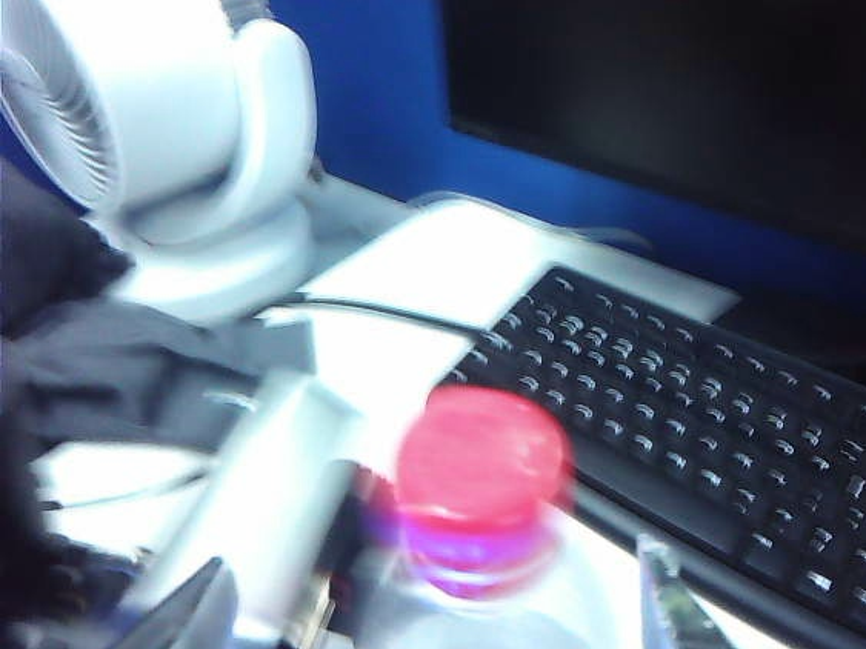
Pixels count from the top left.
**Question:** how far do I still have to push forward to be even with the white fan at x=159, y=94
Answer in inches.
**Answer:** Around 14.9 inches to go.

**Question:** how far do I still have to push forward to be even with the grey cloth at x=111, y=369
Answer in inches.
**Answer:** Around 10.0 inches to go.

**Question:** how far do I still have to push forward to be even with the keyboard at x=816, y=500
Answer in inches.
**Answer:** Around 7.2 inches to go.

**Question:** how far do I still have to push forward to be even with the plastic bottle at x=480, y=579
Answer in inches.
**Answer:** Around 1.0 inches to go.

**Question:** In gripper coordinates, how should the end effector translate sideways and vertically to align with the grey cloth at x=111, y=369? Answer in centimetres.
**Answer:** In the gripper frame, pointing the fingers straight at the grey cloth at x=111, y=369 calls for a shift of 21.9 centimetres to the left and 16.7 centimetres down.

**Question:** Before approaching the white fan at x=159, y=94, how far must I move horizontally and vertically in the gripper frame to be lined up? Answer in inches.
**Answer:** Aligning the claw with the white fan at x=159, y=94 in the tool frame takes 8.5 inches to the left and 1.7 inches down.

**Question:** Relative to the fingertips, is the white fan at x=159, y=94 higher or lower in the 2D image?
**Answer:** In the 2D image, the white fan at x=159, y=94 appears higher than the fingertips.

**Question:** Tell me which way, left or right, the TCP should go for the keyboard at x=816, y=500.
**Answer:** Right for the keyboard at x=816, y=500.

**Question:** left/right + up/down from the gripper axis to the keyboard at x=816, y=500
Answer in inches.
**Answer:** The in-plane displacement from the gripper axis to the keyboard at x=816, y=500 amounts to 6.3 inches to the right and 7.4 inches down.

